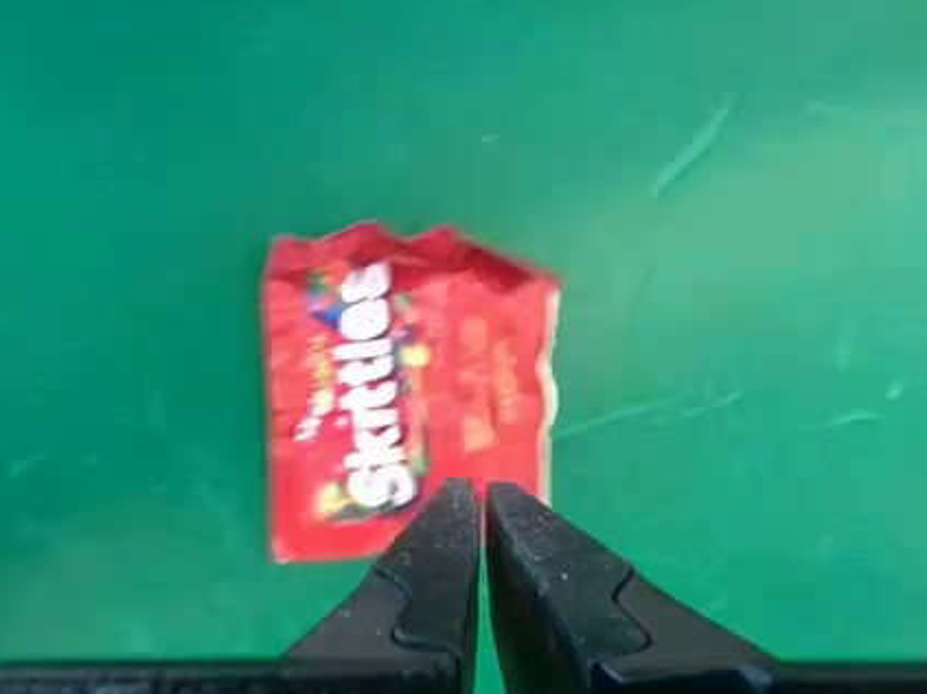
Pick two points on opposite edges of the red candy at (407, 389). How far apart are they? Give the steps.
True size ≈ 7.2 cm
Opposite edges: (269, 395), (554, 384)
Size in the image = sqrt((554 - 269)^2 + (395 - 384)^2) = 285 px
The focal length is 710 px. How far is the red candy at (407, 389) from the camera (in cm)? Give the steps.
Depth = focal length * true size / size in the image = 710 * 7.2 / 285 = 17.9 cm
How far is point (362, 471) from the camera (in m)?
0.17
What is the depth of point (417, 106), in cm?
17.2
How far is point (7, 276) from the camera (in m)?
0.16
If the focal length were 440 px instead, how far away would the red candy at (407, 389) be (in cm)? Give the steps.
Depth = focal length * true size / size in the image = 440 * 7.2 / 285 = 11.1 cm
